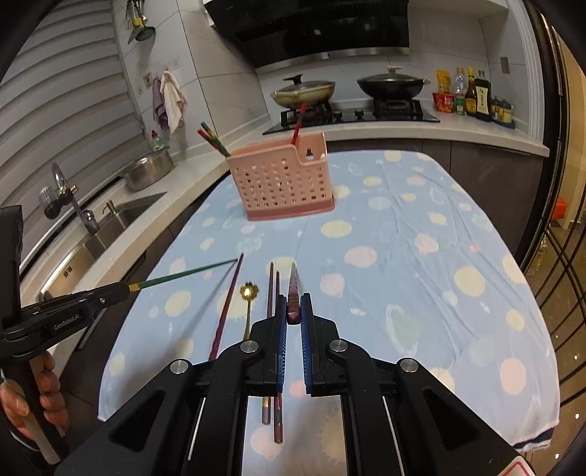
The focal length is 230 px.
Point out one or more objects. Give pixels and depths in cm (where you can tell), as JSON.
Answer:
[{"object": "dark red chopstick", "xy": [293, 289]}, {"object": "holder", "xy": [282, 181], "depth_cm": 40.7}, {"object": "hob", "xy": [347, 119], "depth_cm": 81.0}]

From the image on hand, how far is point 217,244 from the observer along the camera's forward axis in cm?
43.6

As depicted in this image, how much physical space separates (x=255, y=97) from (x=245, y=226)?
42.59 inches

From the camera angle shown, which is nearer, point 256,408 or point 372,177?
point 256,408

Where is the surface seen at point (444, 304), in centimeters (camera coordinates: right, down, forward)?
(18.8, 7.3, 23.3)

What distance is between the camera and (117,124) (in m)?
0.755

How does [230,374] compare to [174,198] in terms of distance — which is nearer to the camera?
[230,374]

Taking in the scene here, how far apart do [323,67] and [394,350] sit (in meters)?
1.385

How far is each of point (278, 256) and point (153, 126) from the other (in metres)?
1.088

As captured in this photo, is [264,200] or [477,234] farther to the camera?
[264,200]

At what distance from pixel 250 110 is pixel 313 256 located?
1109 mm

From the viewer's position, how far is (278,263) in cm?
35.9

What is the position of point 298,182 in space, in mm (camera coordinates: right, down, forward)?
(7, -117, 408)

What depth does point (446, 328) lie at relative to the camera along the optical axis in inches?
8.21

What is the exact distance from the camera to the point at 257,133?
99.9cm

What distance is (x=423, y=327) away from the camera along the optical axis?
220 mm

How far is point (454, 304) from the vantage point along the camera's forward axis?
22.8 centimetres

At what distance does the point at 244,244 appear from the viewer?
0.416 meters
